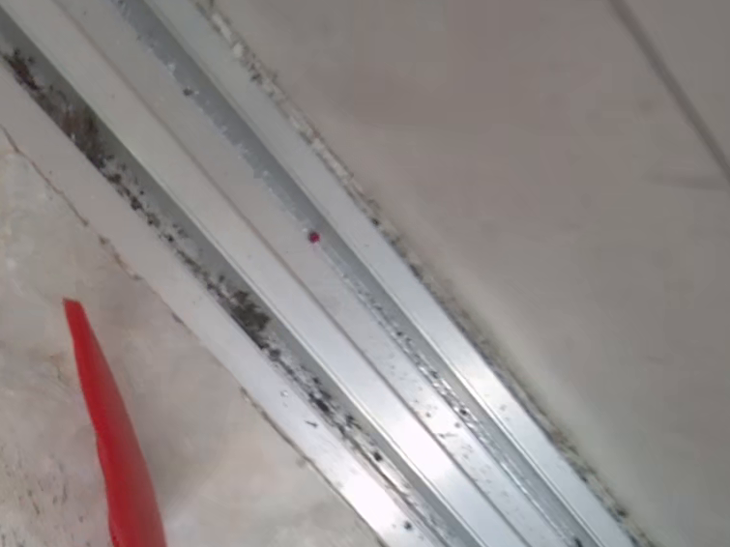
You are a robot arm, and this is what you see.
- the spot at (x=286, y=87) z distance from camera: 19.8cm
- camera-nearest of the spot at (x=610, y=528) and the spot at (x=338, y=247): the spot at (x=338, y=247)
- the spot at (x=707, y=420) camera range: 19.6cm
